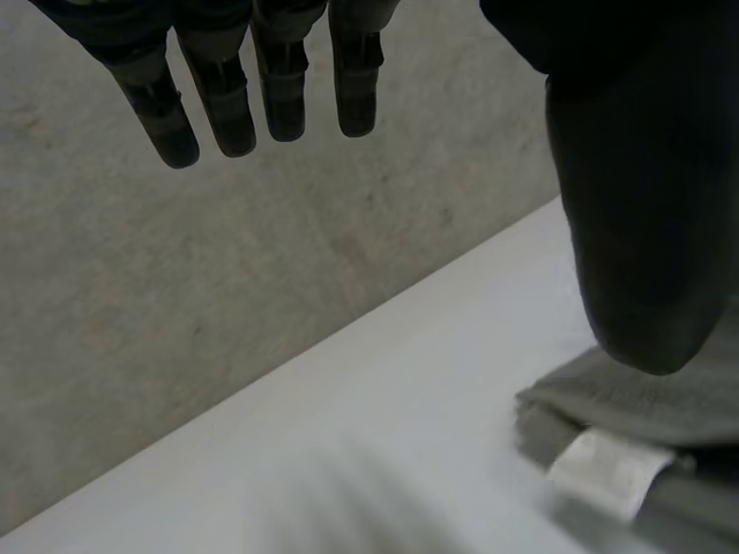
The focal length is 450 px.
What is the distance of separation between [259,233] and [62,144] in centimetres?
24.9

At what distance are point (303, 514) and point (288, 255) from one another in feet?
1.24

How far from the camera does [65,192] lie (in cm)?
53.1

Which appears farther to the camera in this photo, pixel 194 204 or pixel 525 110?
pixel 525 110

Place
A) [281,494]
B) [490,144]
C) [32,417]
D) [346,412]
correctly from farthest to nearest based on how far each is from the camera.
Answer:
[490,144], [32,417], [346,412], [281,494]

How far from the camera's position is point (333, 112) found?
0.66 meters

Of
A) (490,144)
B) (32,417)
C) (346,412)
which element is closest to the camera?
(346,412)

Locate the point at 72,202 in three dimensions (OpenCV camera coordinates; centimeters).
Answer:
(-35.5, -9.3, 53.4)

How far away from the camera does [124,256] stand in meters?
0.56

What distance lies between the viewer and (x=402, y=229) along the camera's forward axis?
0.72 metres

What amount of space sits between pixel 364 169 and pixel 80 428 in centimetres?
51.1

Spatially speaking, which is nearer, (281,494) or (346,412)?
(281,494)

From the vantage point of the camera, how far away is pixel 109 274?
1.818 ft

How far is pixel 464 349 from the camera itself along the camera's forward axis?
0.48 meters

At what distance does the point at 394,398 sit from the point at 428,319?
15.9 centimetres

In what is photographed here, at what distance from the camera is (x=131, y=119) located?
55.5 cm

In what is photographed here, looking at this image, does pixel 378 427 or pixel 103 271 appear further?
pixel 103 271

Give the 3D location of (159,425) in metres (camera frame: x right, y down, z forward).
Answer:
(-0.274, 0.188, 0.586)

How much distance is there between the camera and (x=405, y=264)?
722mm

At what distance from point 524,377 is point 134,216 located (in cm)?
49.0

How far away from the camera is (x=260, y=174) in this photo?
2.044 ft

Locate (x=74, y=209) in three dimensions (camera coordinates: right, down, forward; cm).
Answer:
(-35.3, -8.5, 53.6)

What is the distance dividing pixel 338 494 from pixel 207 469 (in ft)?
0.57
